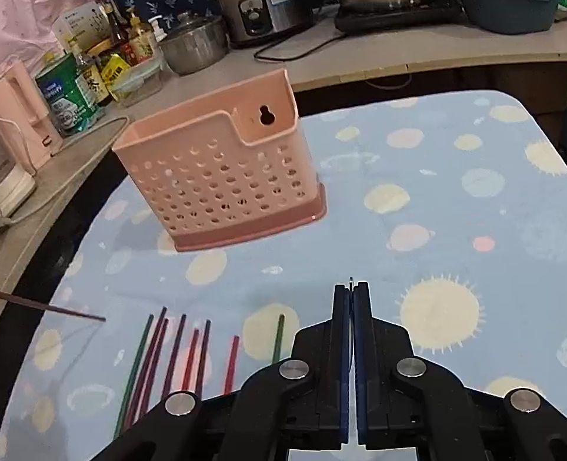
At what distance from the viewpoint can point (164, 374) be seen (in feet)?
1.00

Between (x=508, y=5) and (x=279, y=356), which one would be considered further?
(x=508, y=5)

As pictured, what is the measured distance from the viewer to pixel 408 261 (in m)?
0.30

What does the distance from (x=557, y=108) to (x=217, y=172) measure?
29.77 inches

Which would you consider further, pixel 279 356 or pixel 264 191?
pixel 264 191

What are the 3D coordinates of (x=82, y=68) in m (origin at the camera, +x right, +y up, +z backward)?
(-0.594, 0.435, -0.849)

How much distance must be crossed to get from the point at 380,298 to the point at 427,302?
1.50 inches

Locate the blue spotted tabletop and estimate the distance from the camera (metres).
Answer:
[467,194], 0.326 metres

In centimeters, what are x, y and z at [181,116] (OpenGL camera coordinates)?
(-11.2, 11.8, -36.5)

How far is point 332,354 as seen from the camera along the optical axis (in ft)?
0.29

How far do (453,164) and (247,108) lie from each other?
9.01 inches

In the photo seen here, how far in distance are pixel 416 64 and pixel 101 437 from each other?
660 millimetres

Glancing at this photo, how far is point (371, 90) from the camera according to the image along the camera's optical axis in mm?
596

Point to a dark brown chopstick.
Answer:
[20, 301]

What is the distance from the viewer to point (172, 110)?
36.2 centimetres

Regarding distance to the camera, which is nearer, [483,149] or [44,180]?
[483,149]

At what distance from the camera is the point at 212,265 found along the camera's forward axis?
0.38 m

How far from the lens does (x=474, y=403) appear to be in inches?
2.61

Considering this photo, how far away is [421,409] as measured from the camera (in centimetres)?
6.6
